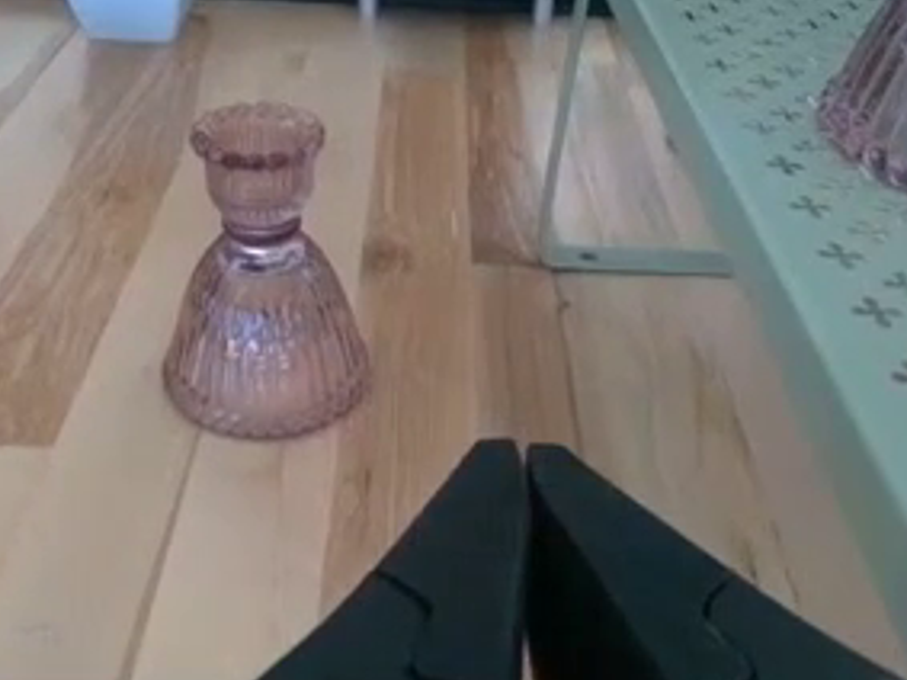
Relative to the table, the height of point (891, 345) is 5.3 inches.
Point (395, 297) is 0.0 inches above the table.
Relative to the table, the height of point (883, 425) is 5.3 inches.
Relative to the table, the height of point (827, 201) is 5.3 inches.
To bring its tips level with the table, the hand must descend 5.8 inches.
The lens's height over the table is 8.9 inches.
